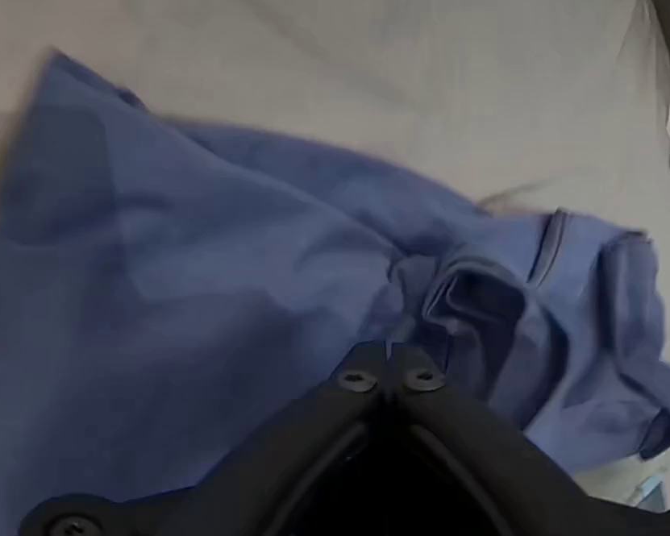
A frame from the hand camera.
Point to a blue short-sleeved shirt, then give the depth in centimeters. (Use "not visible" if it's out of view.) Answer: (258, 274), 15.5 centimeters
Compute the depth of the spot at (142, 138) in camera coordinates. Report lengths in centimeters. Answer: around 13.2 centimeters
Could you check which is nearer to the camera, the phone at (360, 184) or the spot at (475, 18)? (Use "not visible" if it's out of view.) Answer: not visible
